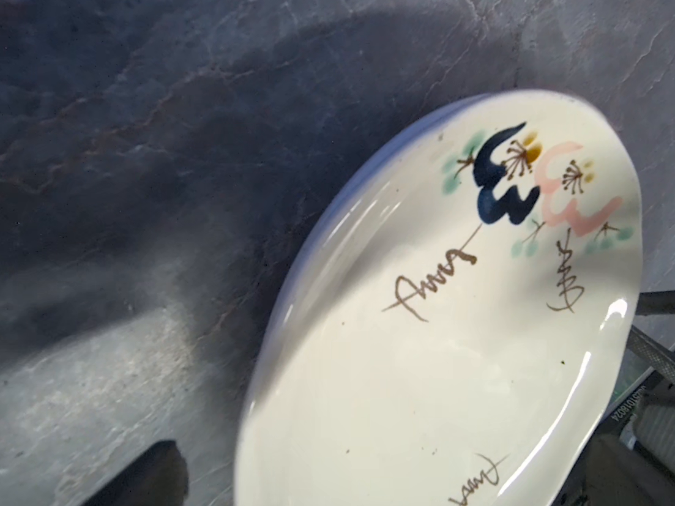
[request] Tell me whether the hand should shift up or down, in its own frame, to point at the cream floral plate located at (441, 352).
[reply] Down.
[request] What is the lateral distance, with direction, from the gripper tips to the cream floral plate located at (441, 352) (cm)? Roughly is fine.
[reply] 3 cm right.
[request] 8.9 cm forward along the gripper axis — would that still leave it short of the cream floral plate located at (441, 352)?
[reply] Nope.
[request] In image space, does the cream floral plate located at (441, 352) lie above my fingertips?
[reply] Yep.
